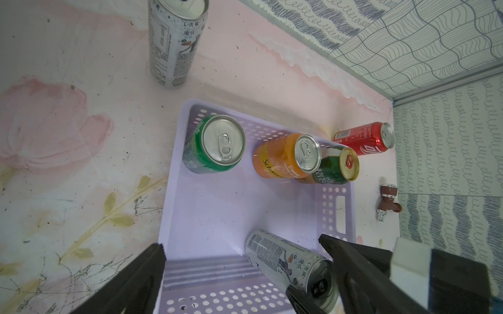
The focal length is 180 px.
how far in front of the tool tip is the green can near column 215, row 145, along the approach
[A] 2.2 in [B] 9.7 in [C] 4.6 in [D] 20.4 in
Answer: C
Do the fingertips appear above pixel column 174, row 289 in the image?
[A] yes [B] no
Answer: A
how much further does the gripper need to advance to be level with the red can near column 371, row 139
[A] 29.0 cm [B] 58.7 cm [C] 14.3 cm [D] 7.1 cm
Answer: A
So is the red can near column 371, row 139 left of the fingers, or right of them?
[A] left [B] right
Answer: B
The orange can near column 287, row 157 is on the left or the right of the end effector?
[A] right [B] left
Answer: A
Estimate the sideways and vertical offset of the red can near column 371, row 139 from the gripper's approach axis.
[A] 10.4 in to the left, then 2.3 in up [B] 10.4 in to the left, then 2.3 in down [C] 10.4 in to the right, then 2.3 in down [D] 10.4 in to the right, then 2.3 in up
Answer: C
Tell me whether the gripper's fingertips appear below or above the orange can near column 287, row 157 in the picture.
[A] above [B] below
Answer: B
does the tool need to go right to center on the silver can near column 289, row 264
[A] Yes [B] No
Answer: A
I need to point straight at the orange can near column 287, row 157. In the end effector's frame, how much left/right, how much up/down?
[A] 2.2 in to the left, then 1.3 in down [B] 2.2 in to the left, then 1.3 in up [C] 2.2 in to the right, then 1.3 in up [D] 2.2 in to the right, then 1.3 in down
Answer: D
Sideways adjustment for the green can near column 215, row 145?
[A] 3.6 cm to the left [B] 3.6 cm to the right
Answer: A
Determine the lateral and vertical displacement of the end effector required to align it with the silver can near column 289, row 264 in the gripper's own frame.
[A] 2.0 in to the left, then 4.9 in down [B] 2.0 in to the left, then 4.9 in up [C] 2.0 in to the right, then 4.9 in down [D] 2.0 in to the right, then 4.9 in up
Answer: C
